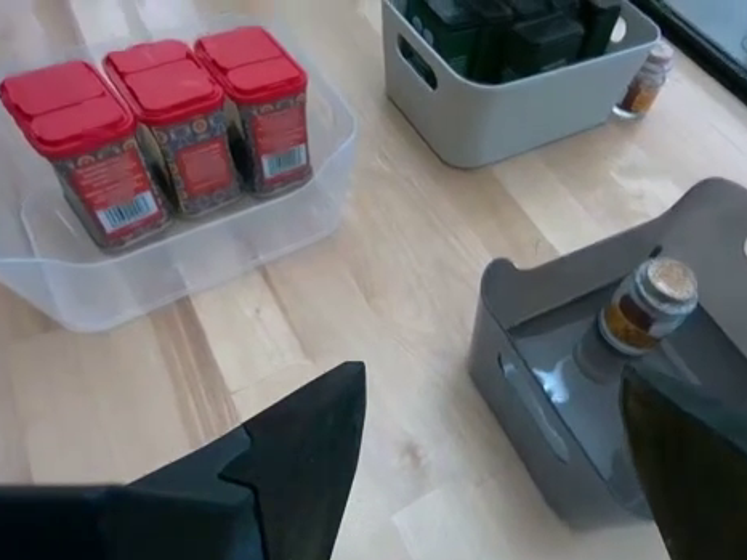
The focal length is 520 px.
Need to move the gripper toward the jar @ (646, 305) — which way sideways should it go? right
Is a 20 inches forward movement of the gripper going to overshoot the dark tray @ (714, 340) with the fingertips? yep
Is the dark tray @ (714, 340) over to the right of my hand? yep
